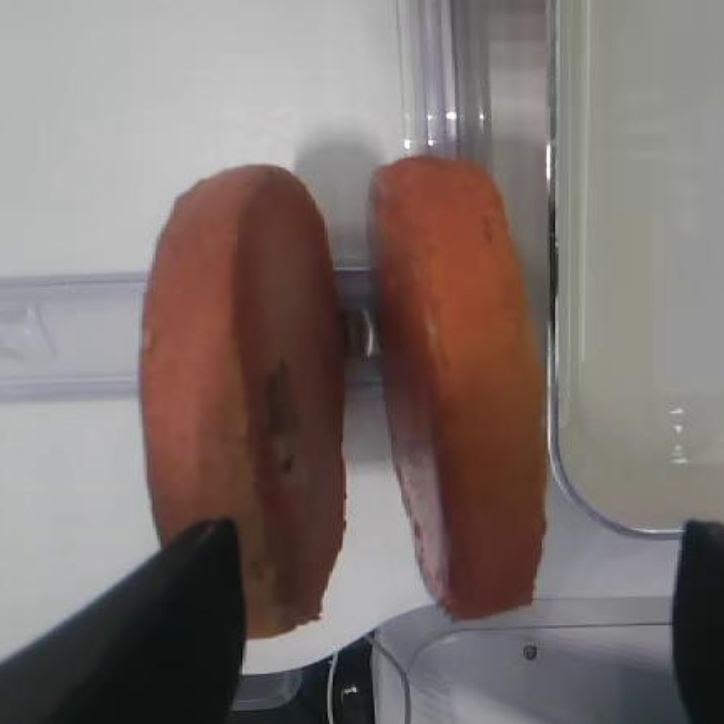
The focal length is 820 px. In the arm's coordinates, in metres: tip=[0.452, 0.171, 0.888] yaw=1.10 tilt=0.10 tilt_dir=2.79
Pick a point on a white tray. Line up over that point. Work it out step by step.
White tray: pixel (564, 335)
Spot straight below the gripper: (459, 513)
Gap right in the image ~ 0.029 m
Gap up in the image ~ 0.008 m
Image right, in the arm's axes = (cos(yaw), sin(yaw)) = (cos(1.10), sin(1.10)) = (0.454, 0.891)
Image up, in the arm's axes = (-sin(yaw), cos(yaw)) = (-0.891, 0.454)
Move = gap right * image right + gap up * image up = 0.029 * (0.454, 0.891) + 0.008 * (-0.891, 0.454) = (0.006, 0.029) m
New position = tip + move = (0.452, 0.171) + (0.006, 0.029) = (0.458, 0.200) m
Length of the move = sqrt(0.006**2 + 0.029**2) = 0.030 m
Lined up to begin with (within 0.02 m)? 0.030 >= 0.02, so no
